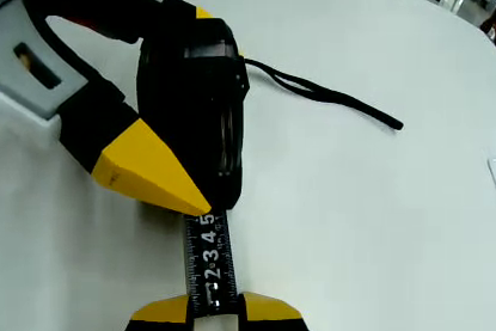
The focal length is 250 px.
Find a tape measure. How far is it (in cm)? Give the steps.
Location: (210, 281)
Endpoints: (187, 268), (232, 261)
Size in pixels = √((232 − 187)² + (268 − 261)²) = 46 px
True size ≈ 2.2 cm
Depth = focal length × true size / size in pixels = 250 × 2.2 / 46 = 12.0 cm
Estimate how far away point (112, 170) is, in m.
0.085
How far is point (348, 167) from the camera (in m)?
0.151
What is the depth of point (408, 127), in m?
0.166
